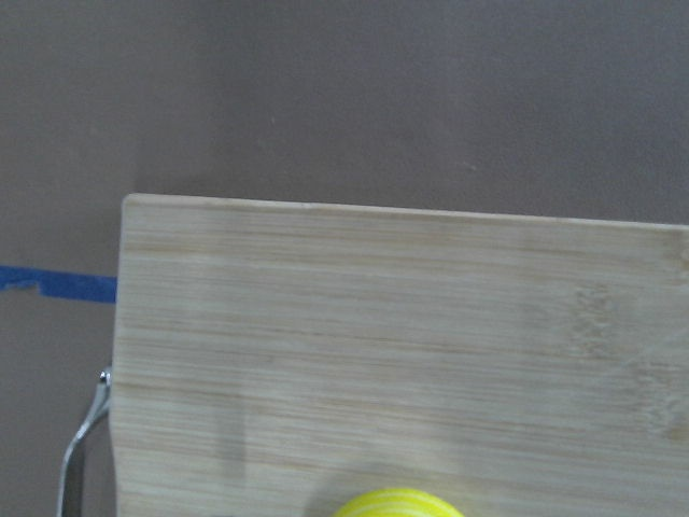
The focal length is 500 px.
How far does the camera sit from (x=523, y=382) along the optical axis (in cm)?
16.4

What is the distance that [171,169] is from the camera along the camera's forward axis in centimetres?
19.1

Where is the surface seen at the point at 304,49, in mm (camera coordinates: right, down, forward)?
(-15, -75, 181)

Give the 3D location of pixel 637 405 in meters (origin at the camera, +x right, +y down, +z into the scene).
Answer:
(0.094, 0.048, 0.160)

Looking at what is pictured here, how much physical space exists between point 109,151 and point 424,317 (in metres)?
0.14

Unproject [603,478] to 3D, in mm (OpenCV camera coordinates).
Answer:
(84, 73, 163)

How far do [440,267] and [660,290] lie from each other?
0.227 feet

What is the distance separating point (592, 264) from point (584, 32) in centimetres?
7.9

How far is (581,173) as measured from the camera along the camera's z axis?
0.17m

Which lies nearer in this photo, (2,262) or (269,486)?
(269,486)

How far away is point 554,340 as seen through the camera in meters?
0.16

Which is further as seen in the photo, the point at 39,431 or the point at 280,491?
the point at 39,431

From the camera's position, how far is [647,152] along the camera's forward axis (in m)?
0.17

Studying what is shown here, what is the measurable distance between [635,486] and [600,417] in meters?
0.03

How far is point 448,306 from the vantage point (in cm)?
16.6

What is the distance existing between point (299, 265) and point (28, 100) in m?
0.13

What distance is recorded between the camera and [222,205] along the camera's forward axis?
17.4 cm

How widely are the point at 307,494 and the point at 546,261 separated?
11.4 cm

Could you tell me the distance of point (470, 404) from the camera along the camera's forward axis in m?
0.17

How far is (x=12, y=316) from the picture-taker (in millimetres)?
201

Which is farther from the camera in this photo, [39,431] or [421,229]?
[39,431]
